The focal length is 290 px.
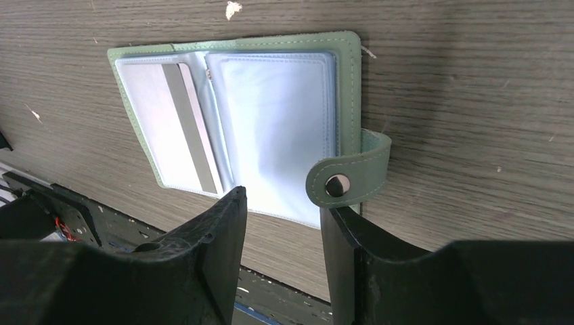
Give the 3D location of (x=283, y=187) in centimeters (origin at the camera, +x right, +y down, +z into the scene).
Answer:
(-0.3, 1.4, 16.6)

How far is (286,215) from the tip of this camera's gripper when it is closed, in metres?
0.031

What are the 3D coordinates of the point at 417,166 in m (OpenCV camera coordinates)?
(0.058, 0.001, 0.131)

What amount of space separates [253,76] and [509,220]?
129 millimetres

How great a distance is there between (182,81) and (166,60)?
1.4cm

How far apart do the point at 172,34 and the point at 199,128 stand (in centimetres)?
5.3

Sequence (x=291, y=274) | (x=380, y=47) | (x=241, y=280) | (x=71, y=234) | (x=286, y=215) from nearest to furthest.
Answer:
(x=380, y=47)
(x=286, y=215)
(x=291, y=274)
(x=241, y=280)
(x=71, y=234)

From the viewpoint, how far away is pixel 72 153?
29.9cm

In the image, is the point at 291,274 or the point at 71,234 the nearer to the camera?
the point at 291,274

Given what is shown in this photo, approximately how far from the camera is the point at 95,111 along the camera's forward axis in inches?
9.32

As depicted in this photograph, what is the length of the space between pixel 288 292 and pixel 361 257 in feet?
0.612

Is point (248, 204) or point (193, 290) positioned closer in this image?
point (193, 290)

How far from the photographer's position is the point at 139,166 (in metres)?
0.247

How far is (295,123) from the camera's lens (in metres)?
0.140

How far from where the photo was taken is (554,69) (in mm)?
93

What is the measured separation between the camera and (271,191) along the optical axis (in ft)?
0.565

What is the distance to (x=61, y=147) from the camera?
304 mm

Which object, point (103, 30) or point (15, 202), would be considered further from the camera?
point (15, 202)

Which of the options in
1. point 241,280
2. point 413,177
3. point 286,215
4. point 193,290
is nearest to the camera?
point 193,290

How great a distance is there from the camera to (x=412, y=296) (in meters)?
0.047

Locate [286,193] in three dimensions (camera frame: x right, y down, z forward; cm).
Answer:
(-0.1, 1.7, 16.7)

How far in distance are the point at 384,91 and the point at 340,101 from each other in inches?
0.74

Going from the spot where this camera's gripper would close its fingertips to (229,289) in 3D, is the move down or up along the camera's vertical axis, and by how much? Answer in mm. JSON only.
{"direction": "down", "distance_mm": 30}

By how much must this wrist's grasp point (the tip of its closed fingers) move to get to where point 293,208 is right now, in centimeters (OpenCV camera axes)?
(0.6, 0.9, 2.1)

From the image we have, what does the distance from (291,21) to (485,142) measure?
0.093m

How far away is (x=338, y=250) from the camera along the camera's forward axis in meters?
0.094

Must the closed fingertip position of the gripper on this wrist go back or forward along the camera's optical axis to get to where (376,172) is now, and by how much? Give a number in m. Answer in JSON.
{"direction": "back", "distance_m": 0.024}
